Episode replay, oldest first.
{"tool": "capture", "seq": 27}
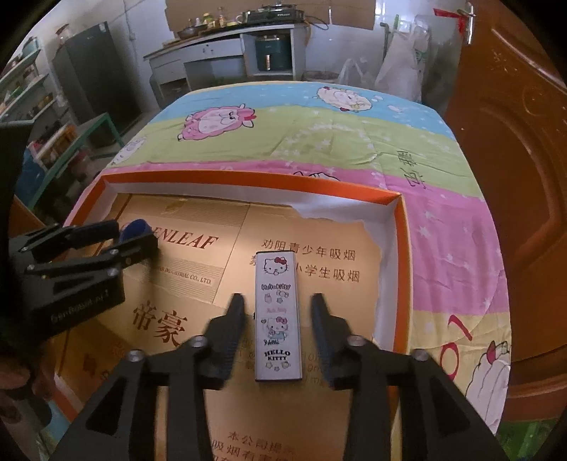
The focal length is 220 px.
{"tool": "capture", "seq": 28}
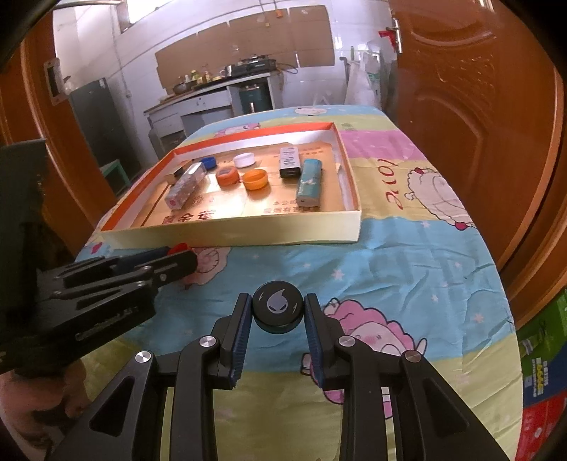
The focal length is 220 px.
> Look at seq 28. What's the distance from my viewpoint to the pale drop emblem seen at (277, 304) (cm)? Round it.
Roughly 12 cm from the viewpoint.
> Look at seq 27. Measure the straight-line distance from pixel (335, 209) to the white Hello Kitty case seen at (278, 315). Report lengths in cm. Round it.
My estimate is 8 cm.
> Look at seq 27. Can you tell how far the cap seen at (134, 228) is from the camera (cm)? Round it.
16 cm from the camera.
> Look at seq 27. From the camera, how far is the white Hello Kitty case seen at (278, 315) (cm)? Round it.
About 11 cm from the camera.
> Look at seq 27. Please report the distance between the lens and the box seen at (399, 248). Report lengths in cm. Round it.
Roughly 12 cm from the viewpoint.
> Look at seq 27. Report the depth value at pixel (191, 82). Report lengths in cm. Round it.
I'd estimate 128 cm.
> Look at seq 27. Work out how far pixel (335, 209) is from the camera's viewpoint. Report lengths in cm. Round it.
Close to 15 cm.
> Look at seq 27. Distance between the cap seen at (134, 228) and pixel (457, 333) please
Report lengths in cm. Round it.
Looks like 27 cm.
